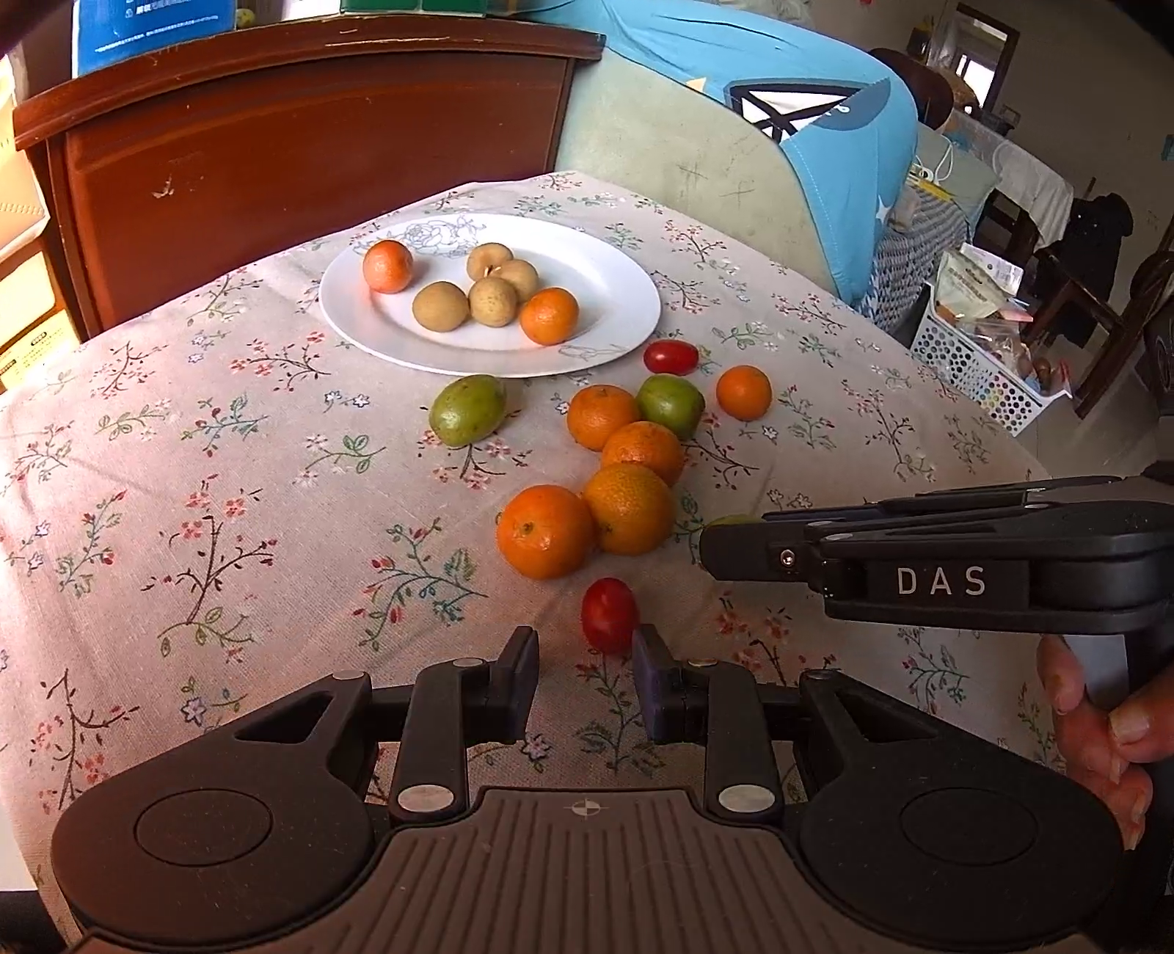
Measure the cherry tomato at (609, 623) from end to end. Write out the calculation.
Actual span ≈ 2.6 cm
Endpoints: (607, 655), (612, 578)
Span in the image = sqrt((612 - 607)^2 + (655 - 578)^2) = 77 px
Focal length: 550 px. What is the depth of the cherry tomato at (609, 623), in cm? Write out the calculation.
Distance from the camera = focal length * actual span / span in the image = 550 * 2.6 / 77 = 18.6 cm
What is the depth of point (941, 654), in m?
0.21
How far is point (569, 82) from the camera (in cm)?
41.8
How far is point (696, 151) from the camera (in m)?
0.41
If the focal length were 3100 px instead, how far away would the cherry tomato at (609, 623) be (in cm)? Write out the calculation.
Distance from the camera = focal length * actual span / span in the image = 3100 * 2.6 / 77 = 104.7 cm
